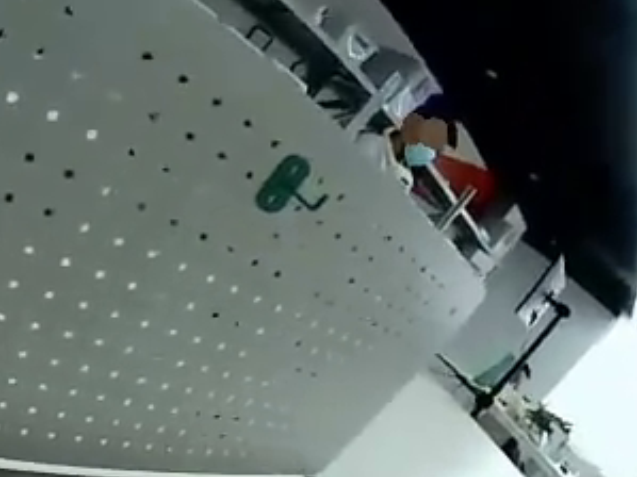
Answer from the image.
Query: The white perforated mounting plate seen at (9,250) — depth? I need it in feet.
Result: 0.7
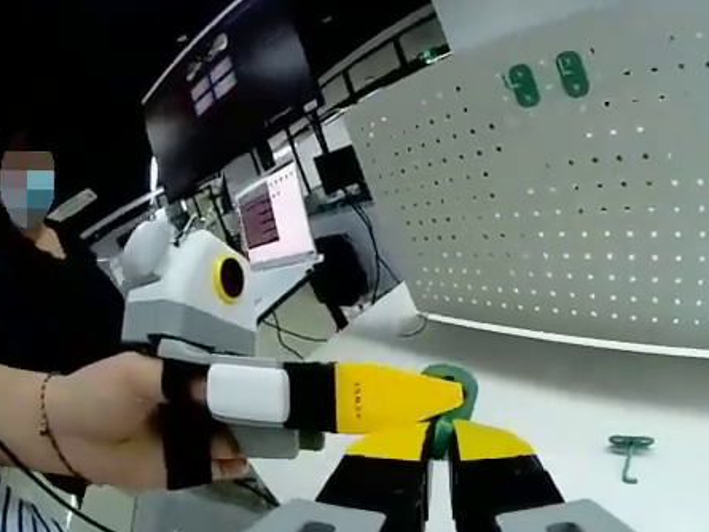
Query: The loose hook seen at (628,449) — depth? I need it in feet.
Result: 0.6
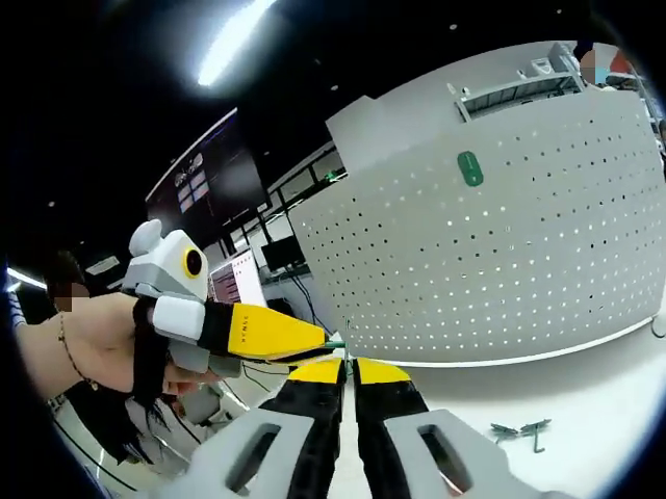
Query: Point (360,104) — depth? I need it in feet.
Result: 8.3
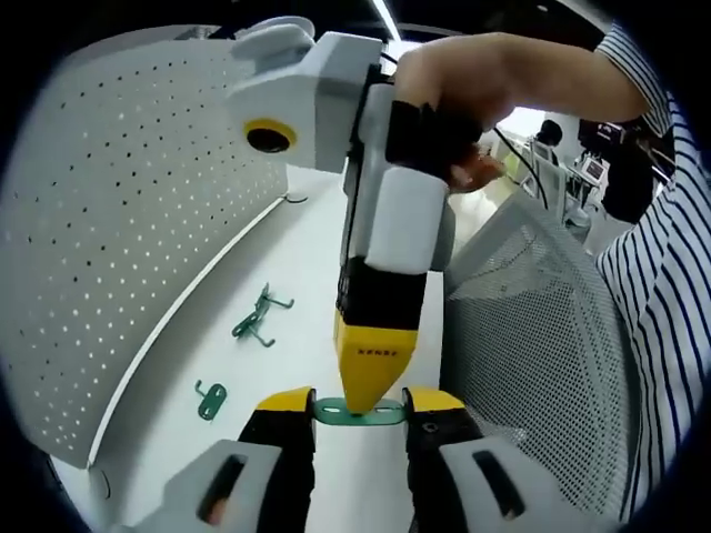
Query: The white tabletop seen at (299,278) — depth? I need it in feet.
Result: 1.1
